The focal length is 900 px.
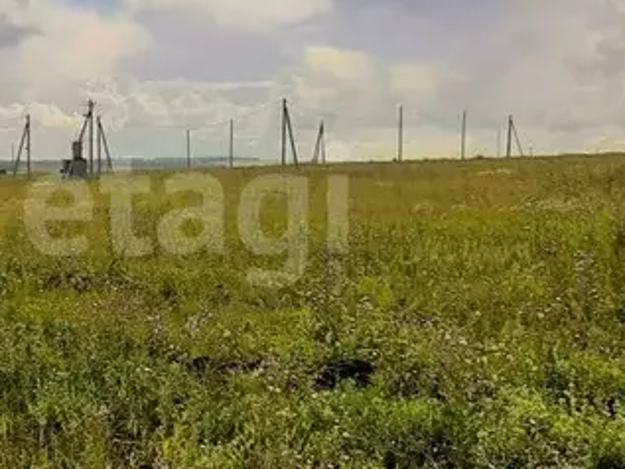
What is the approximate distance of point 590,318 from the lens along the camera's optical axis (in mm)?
8276

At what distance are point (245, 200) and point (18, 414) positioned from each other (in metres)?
16.0

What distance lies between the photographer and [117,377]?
6.45 m

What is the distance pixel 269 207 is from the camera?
1937 cm

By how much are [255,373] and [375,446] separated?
5.35 ft

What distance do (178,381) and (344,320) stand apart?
210 centimetres

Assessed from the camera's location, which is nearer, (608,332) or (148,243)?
(608,332)

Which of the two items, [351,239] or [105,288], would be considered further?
[351,239]

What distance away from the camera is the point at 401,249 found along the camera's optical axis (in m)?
11.9

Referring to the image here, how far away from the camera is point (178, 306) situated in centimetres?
925

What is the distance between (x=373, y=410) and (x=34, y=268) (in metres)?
6.79

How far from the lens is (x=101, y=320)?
829 cm

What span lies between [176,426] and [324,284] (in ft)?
14.5

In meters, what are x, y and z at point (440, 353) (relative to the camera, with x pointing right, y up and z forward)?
(0.88, -0.86, 6.76)

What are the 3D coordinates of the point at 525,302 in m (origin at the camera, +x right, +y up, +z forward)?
(1.92, -0.62, 8.79)

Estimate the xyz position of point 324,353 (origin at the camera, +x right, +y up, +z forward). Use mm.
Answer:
(56, -923, 7144)

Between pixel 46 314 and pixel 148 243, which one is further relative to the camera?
pixel 148 243

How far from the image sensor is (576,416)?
5.40 metres

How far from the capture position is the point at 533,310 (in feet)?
27.7

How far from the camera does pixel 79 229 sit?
15439mm

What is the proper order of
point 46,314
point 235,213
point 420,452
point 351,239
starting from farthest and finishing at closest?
point 235,213 → point 351,239 → point 46,314 → point 420,452

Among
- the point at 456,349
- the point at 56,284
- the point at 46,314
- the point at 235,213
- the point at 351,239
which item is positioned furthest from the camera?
the point at 235,213

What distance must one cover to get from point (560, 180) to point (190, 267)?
11767 millimetres
